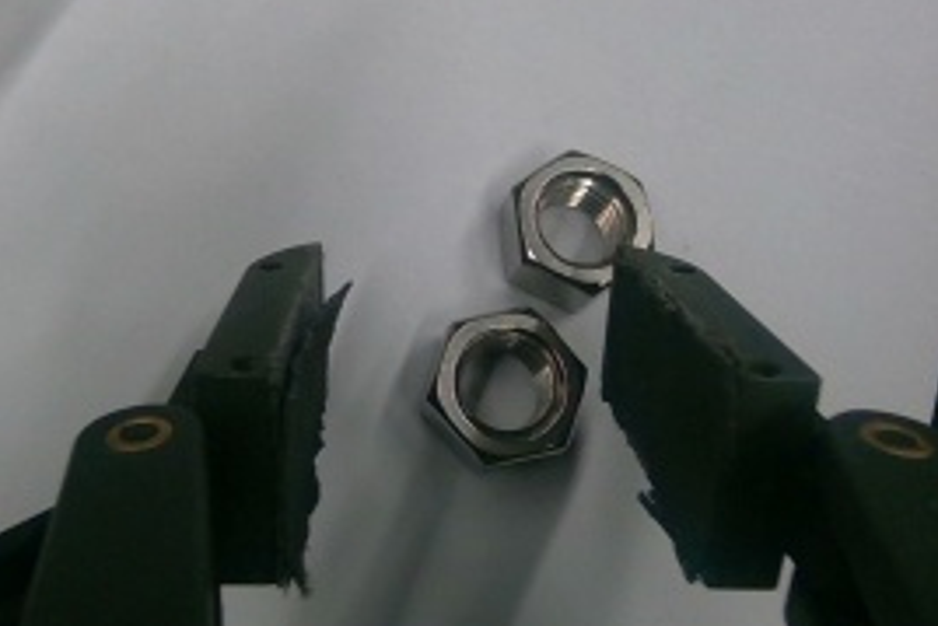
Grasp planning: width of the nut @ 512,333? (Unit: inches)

0.8 inches

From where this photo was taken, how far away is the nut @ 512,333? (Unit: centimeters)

11.1 centimeters

